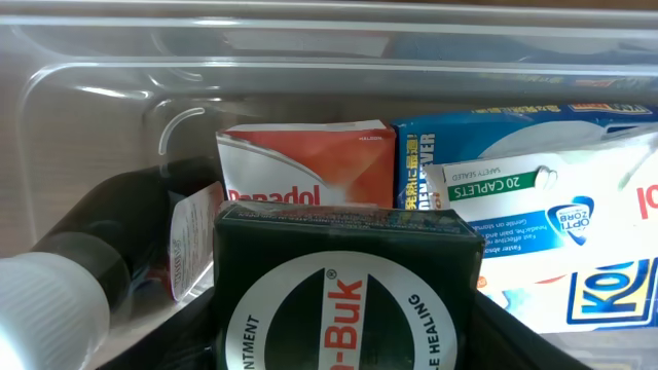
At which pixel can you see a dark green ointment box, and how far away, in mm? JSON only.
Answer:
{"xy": [344, 288], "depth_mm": 75}

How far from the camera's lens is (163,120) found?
0.162 meters

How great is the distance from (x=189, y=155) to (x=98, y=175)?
48mm

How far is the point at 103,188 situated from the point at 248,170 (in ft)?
0.155

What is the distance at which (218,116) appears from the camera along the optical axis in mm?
162

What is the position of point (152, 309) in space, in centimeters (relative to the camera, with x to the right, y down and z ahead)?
(-5.5, 3.8, 10.2)

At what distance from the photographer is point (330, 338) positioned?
0.077 meters

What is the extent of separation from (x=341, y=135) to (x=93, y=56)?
12.6 centimetres

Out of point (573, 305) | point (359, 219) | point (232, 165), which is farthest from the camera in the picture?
point (573, 305)

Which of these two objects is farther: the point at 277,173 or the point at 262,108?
the point at 262,108

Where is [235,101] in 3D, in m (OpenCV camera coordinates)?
(-0.046, -0.041, 0.161)

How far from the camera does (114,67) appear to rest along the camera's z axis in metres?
0.157

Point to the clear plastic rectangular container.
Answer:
(103, 77)

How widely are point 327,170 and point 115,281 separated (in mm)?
77

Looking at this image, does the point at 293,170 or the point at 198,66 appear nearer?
the point at 293,170

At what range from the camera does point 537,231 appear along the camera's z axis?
0.376 feet

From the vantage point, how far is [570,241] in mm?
115

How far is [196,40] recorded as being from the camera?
0.510 ft

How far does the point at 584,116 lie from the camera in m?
0.140
